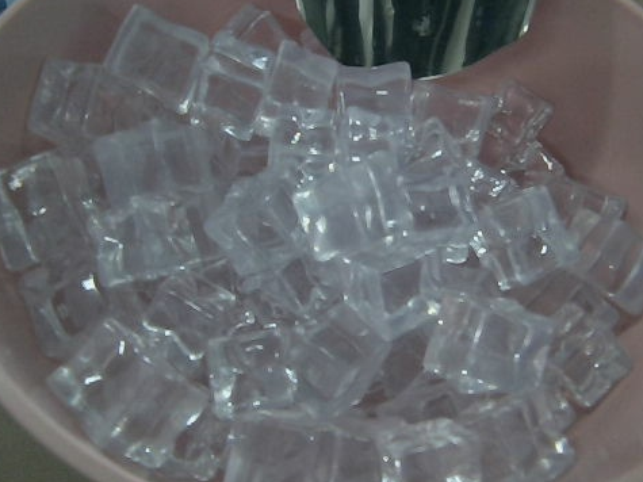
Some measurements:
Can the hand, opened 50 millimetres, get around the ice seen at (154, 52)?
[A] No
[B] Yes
[B] Yes

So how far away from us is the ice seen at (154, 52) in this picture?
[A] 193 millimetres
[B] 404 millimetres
[A] 193 millimetres

